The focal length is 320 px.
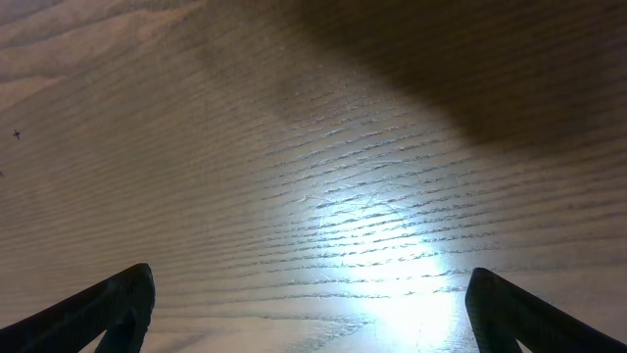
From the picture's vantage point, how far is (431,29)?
12.7 centimetres

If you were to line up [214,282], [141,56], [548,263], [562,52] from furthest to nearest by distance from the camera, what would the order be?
1. [214,282]
2. [141,56]
3. [548,263]
4. [562,52]

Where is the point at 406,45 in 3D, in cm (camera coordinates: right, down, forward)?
(3.9, -5.3, 13.1)

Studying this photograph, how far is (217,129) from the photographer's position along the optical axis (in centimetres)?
16.5

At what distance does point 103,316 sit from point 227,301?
13.3 cm

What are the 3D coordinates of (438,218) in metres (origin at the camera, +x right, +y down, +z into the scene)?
(0.059, 0.020, 0.147)

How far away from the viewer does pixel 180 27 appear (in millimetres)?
155

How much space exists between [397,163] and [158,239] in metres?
0.152

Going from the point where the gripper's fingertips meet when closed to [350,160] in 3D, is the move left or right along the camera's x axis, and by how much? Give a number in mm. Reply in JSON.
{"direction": "right", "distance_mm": 19}

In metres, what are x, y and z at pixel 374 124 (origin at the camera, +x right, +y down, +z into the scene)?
(0.029, -0.023, 0.143)

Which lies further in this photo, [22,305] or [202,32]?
[22,305]

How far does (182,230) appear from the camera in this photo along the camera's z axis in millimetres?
191

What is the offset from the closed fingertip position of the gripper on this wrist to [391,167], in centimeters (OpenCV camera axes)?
(3.7, -3.8, 5.2)

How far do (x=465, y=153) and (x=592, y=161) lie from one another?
0.046 m

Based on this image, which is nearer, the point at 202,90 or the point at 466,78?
the point at 466,78

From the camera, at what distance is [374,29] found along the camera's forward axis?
5.21 inches

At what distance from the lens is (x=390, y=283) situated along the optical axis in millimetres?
164

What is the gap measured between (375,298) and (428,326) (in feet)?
0.099

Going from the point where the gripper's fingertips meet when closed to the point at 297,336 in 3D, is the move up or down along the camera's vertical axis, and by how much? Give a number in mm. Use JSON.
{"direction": "down", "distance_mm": 62}

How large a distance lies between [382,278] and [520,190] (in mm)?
76

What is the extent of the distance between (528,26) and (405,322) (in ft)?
0.478

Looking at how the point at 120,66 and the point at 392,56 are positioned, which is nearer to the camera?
the point at 392,56

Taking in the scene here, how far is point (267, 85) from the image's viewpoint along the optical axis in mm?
151

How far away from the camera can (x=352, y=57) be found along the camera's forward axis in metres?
0.138

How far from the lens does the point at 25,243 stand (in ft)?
0.772

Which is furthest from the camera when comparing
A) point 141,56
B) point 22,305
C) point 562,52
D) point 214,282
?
point 22,305

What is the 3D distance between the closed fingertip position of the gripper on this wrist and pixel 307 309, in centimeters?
9.8
